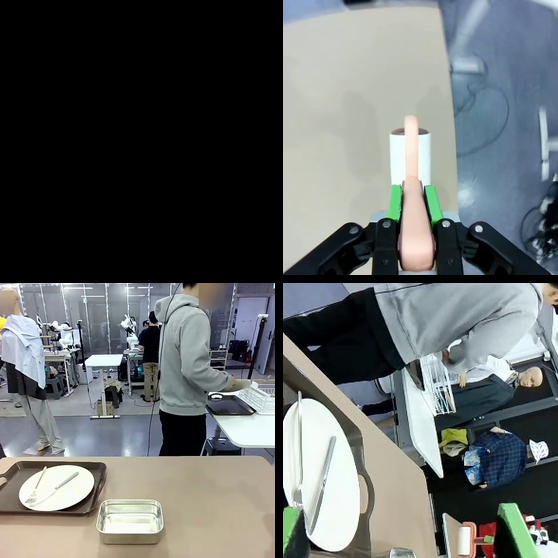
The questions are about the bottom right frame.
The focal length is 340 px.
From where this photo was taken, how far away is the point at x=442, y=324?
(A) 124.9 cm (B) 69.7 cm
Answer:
(A)
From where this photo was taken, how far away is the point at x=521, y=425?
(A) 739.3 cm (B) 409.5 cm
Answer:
(B)
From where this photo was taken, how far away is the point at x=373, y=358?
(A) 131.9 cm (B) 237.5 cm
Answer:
(A)
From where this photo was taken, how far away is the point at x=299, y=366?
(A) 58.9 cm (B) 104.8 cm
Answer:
(A)
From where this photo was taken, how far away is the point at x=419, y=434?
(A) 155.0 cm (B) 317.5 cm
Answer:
(A)
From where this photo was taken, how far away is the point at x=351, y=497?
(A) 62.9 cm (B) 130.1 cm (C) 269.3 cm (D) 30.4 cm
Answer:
(A)
